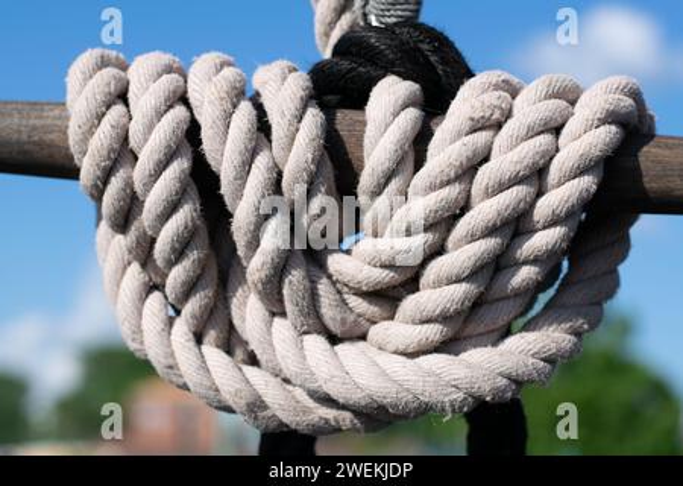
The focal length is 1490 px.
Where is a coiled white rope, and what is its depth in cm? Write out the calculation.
Location: (363, 292)
Endpoints: (103, 219), (627, 251)
Span in pixels = sqrt((627 - 103)**2 + (251 - 219)**2) = 525 px
Actual span ~ 24.0 cm
Depth = focal length * actual span / span in pixels = 1490 * 24.0 / 525 = 68.1 cm
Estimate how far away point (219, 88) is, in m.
0.683
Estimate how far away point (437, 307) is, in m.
0.677
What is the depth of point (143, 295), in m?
0.712
